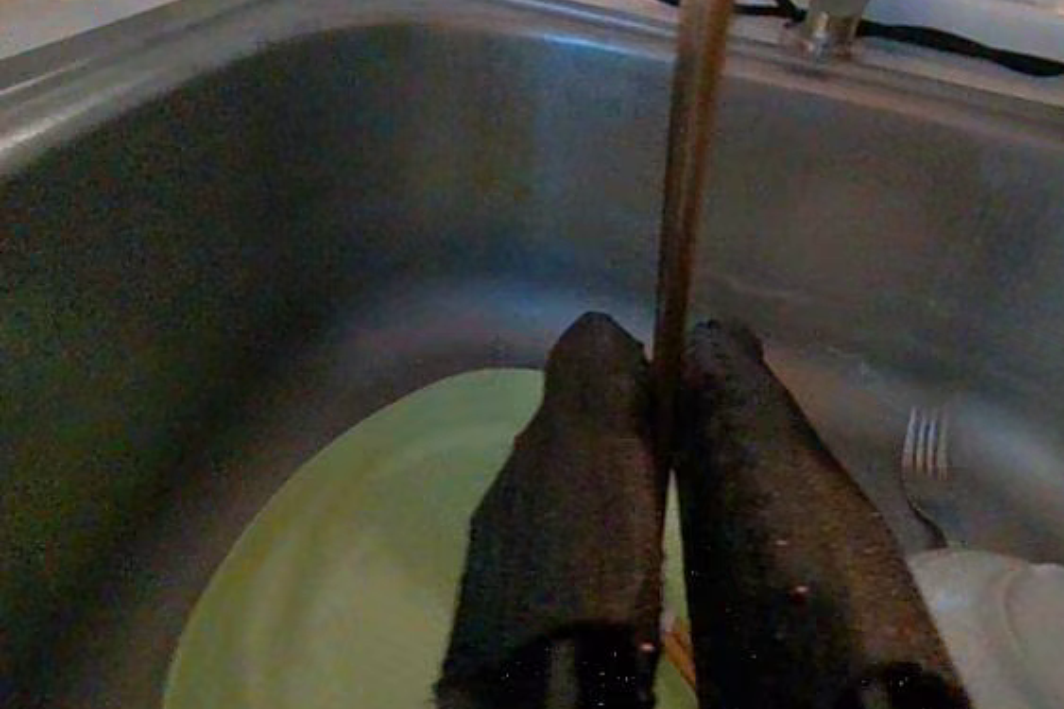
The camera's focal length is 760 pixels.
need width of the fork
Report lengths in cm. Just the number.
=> 2.8
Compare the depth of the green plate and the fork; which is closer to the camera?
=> green plate
